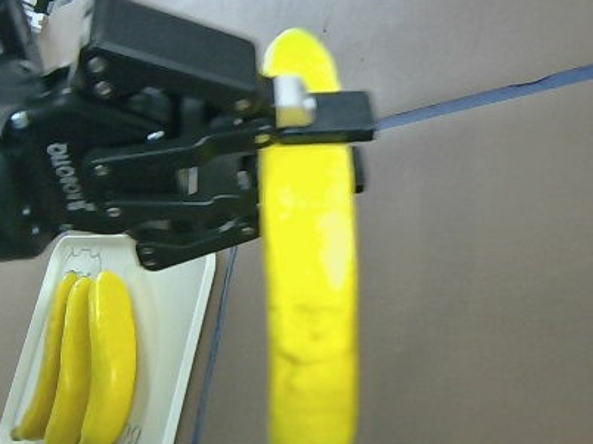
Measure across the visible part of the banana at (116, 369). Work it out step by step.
Physical size ≈ 4.5 cm
Edges: (91, 367), (135, 371)
Size in the image = √((135 − 91)² + (371 − 367)²) = 44 px
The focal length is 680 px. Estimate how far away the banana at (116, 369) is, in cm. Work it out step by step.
Depth = focal length × physical size / size in the image = 680 × 4.5 / 44 = 69.5 cm
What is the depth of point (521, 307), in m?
0.395
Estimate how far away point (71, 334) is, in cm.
71.7
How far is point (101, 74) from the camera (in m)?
0.238
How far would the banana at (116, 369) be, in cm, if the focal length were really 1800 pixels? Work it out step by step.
Depth = focal length × physical size / size in the image = 1800 × 4.5 / 44 = 184.1 cm
